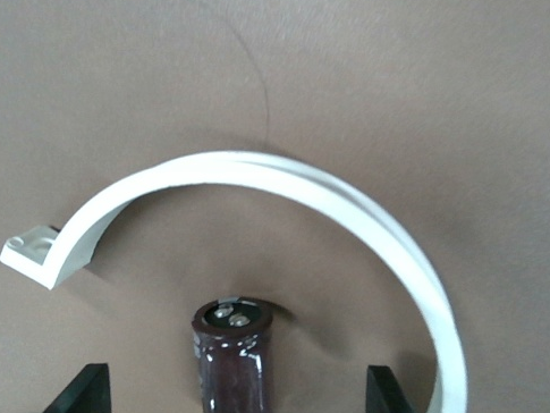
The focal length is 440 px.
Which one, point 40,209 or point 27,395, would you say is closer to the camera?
point 40,209

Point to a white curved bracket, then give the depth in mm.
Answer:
(276,178), 132 mm

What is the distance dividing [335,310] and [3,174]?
5.89 inches

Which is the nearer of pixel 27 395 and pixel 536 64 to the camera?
pixel 536 64

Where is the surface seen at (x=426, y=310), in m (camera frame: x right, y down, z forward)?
(0.046, 0.031, 0.132)

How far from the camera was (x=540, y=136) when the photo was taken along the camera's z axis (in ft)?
0.439

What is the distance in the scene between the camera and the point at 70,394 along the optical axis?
0.406ft

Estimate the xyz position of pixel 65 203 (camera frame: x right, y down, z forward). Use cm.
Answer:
(-8.8, -0.1, 18.1)

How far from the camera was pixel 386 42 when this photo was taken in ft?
0.448

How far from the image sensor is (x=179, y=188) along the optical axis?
6.59 inches

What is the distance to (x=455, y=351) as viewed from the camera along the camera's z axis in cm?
13.5

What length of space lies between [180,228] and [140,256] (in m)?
0.024

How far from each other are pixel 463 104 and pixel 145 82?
0.107m

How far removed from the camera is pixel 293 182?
0.429 feet

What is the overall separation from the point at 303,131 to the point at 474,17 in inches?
2.36

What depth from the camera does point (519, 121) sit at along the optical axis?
0.134 metres

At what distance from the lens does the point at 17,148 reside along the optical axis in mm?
179

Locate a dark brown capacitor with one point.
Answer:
[236,389]

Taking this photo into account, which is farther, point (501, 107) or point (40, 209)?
point (40, 209)
